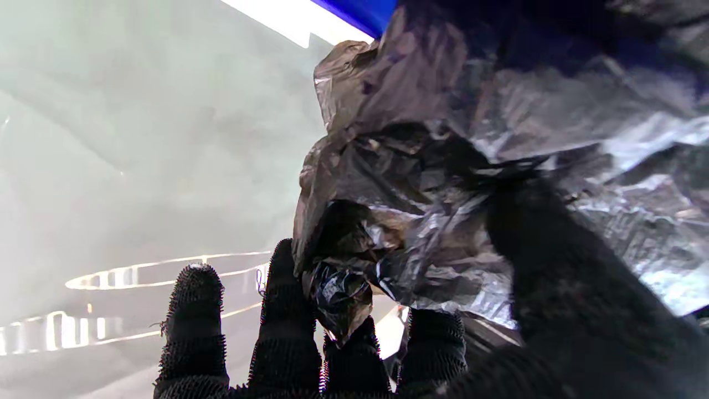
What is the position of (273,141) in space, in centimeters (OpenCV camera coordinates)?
(-15.2, -12.7, 62.0)

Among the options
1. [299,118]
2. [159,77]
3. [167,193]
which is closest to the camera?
[159,77]

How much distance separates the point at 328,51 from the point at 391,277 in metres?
0.710

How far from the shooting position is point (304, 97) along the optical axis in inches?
26.21

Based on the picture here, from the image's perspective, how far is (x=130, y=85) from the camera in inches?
16.41

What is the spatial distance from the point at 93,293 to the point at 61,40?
0.339 m

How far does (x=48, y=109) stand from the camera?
0.355 meters

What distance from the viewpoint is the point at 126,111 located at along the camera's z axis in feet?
1.381

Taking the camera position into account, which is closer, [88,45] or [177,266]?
[88,45]

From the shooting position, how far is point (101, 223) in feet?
1.414

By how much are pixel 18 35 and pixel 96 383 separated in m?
0.472

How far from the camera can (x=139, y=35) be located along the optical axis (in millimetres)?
410

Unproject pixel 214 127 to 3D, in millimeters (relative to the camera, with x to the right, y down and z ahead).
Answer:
(-231, -132, 524)

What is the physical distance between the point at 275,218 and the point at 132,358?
0.333m

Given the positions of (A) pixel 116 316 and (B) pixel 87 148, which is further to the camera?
(A) pixel 116 316

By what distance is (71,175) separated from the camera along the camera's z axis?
1.281 ft

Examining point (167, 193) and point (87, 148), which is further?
point (167, 193)

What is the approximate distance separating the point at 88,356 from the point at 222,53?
51.4 centimetres

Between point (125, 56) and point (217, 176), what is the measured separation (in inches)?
8.48

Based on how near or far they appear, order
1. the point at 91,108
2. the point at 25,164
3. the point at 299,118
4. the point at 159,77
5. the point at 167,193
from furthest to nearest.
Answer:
the point at 299,118, the point at 167,193, the point at 159,77, the point at 91,108, the point at 25,164

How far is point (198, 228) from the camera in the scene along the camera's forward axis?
0.533 m

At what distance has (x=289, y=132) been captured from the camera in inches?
25.53

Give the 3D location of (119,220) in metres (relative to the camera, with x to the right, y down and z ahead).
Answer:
(-0.338, 0.025, 0.448)
